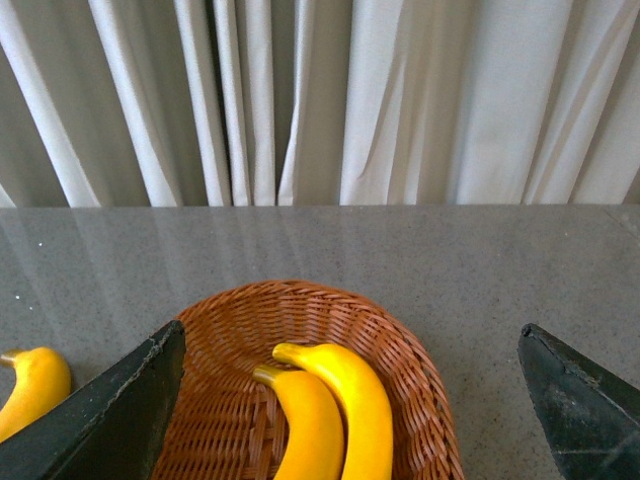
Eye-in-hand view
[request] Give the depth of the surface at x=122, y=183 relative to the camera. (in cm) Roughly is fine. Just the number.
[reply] 67
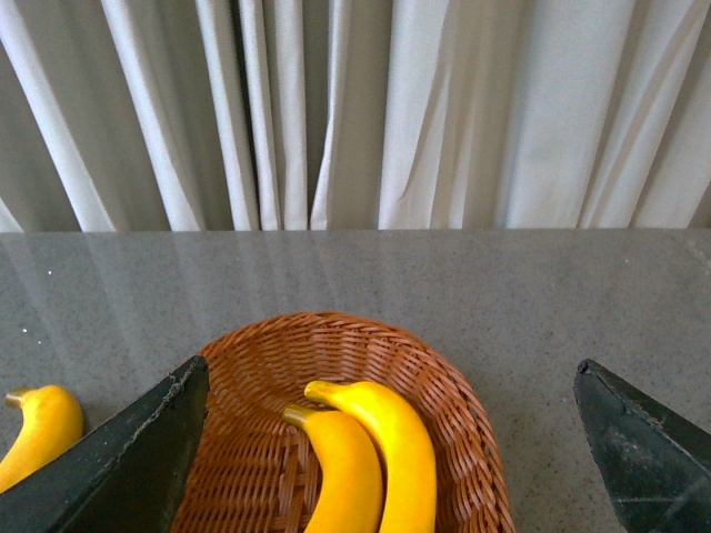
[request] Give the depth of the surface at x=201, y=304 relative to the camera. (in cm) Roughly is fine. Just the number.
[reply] 51
